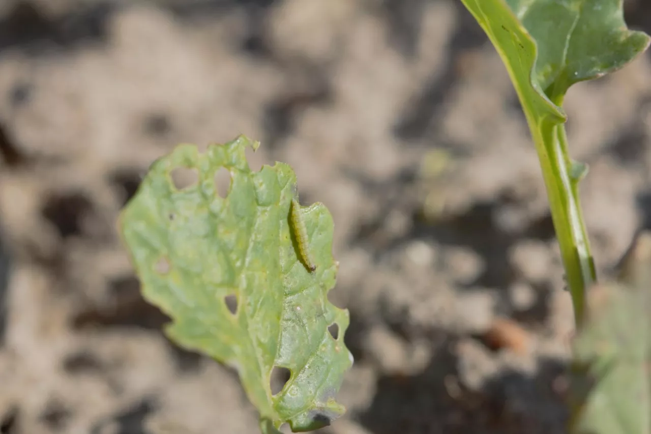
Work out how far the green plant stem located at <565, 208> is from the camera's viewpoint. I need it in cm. 12.6
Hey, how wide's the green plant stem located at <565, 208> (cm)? 0.4
